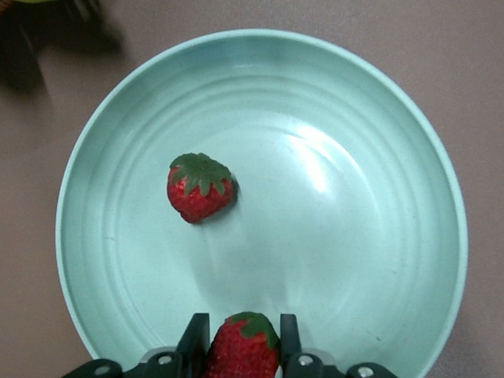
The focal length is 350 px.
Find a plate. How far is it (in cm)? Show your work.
Location: (342, 234)
Opposite edges: (61, 190), (464, 215)
Size in the image = √((464 − 61)² + (215 − 190)²) = 404 px
Physical size ≈ 19.3 cm
Distance = focal length × physical size ÷ size in the image = 350 × 19.3 ÷ 404 = 16.7 cm
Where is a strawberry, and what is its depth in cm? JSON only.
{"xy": [241, 361], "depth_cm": 13.6}
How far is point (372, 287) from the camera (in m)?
0.169
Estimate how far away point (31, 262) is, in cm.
21.7
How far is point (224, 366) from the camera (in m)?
0.136
